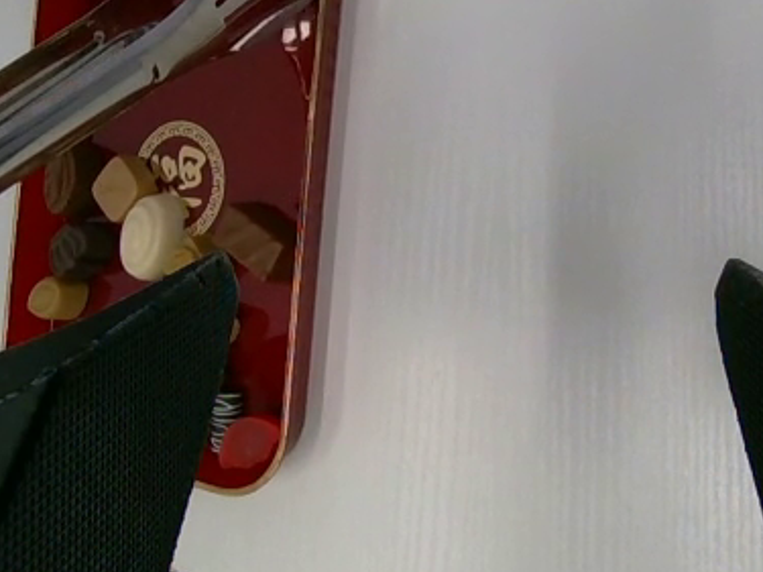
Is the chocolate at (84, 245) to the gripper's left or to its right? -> left
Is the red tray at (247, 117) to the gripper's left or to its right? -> left
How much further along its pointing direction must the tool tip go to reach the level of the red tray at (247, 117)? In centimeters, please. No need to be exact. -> 16
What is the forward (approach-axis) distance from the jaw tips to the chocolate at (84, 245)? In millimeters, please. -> 123
